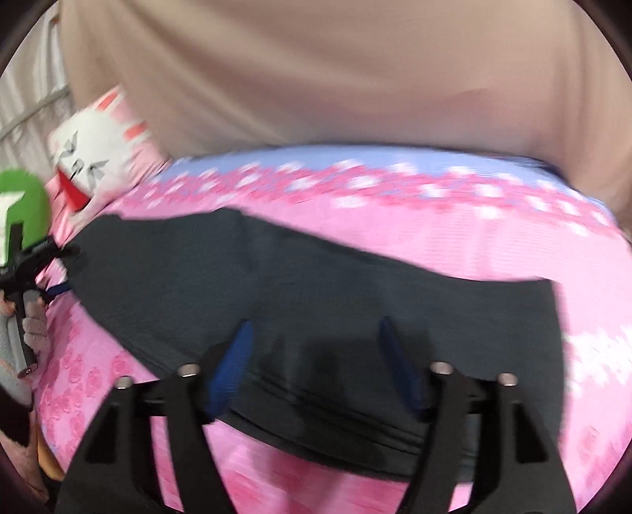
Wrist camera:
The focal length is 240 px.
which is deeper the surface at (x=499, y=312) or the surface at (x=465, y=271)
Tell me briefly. The surface at (x=465, y=271), by depth.
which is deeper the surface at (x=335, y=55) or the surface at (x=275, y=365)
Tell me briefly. The surface at (x=335, y=55), by depth.
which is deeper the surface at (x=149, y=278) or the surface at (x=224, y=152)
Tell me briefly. The surface at (x=224, y=152), by depth.
